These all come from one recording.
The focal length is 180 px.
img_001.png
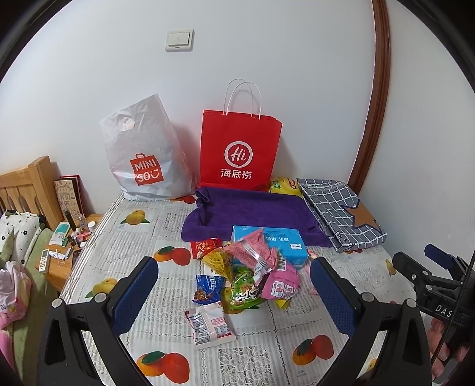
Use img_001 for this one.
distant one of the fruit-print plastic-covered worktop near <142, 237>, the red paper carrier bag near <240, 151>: red paper carrier bag
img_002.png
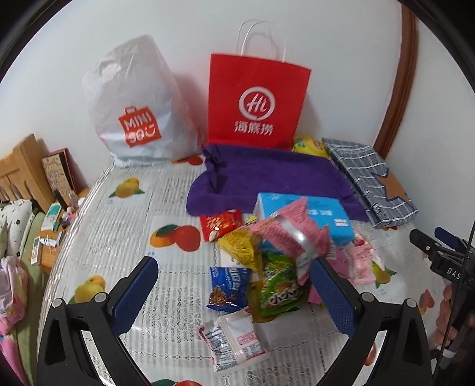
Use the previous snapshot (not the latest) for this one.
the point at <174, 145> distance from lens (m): 0.476
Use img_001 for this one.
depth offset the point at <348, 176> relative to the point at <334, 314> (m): 0.671
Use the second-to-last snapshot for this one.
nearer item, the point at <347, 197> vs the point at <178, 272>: point at <178, 272>
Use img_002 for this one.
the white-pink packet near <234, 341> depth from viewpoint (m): 0.157
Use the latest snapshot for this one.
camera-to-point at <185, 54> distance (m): 0.345
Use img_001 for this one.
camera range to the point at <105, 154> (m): 0.566
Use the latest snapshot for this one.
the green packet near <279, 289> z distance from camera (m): 0.200
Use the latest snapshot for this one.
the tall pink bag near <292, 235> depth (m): 0.190
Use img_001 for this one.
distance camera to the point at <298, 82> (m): 0.502
